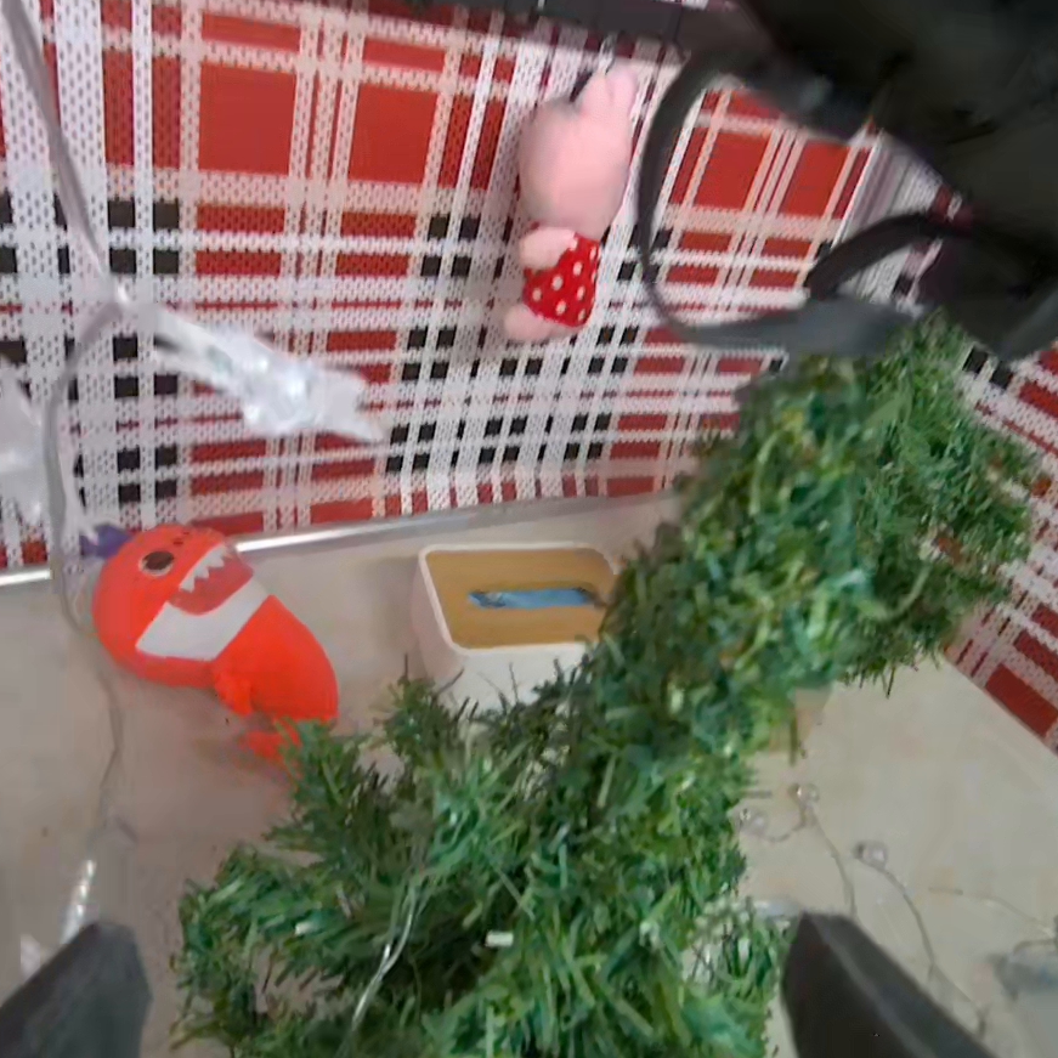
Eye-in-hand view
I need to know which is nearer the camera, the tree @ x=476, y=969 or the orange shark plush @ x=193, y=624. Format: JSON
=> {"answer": "tree"}
